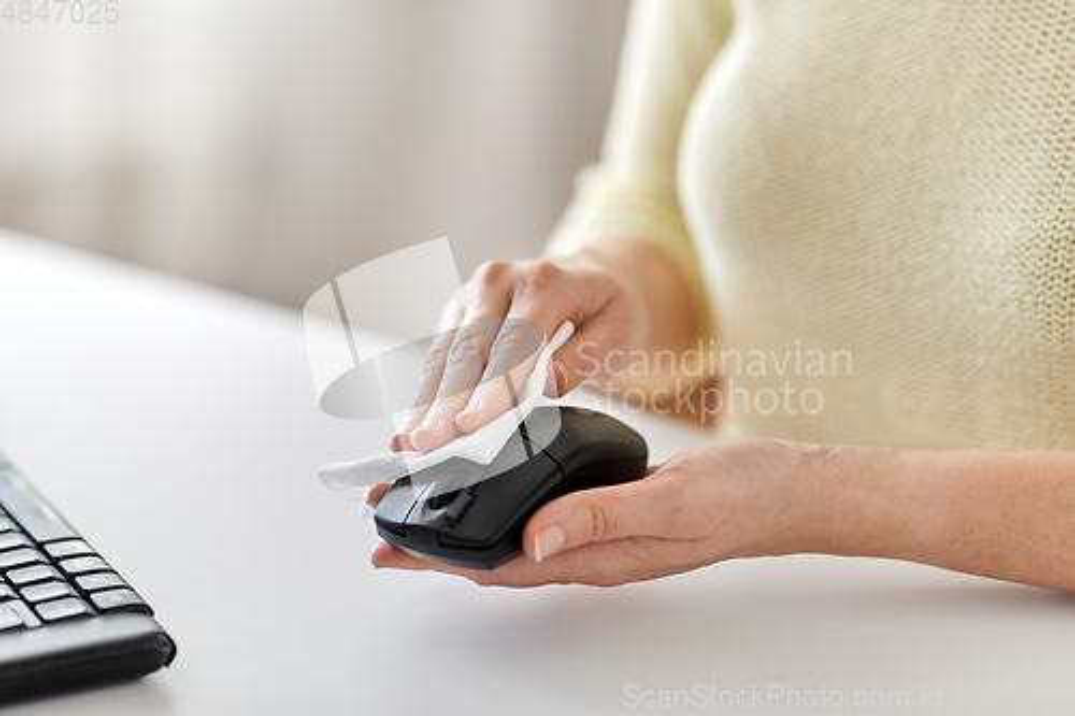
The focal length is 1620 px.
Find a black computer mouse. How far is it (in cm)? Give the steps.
Location: (512, 489)
Opposite edges: (385, 540), (637, 433)
Size in pixels = sqrt((637 - 385)^2 + (540 - 433)^2) = 274 px
Actual size ≈ 10.2 cm
Distance = focal length * actual size / size in pixels = 1620 * 10.2 / 274 = 60.3 cm
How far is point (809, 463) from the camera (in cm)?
64.4
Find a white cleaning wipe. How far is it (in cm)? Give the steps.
Location: (459, 446)
Opposite edges: (330, 489), (572, 332)
Size in pixels = sqrt((572 - 330)^2 + (489 - 332)^2) = 288 px
Actual size ≈ 11.1 cm
Distance = focal length * actual size / size in pixels = 1620 * 11.1 / 288 = 62.4 cm
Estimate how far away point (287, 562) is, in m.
0.666
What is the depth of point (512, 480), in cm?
60.3
